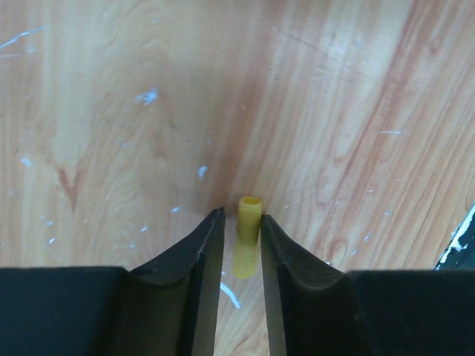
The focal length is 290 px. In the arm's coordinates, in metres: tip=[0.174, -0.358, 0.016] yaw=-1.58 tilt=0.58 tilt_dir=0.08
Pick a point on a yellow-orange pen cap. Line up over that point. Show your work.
Yellow-orange pen cap: at (249, 213)
Spot straight below the gripper: (240, 216)
Error right in the picture ≈ 0.005 m
Error up in the picture ≈ 0.003 m
Picture right, in the arm's axes = (cos(yaw), sin(yaw)) = (cos(-1.58), sin(-1.58)) = (-0.009, -1.000)
Picture up, in the arm's axes = (-sin(yaw), cos(yaw)) = (1.000, -0.009)
Move = error right · picture right + error up · picture up = 0.005 · (-0.009, -1.000) + 0.003 · (1.000, -0.009) = (0.003, -0.005) m
Goal = tip + move = (0.174, -0.358) + (0.003, -0.005) = (0.177, -0.363) m
Distance to move = √(0.003² + (-0.005)²) = 0.006 m
Lined up to begin with (within 0.02 m)? 0.006 < 0.02, so yes
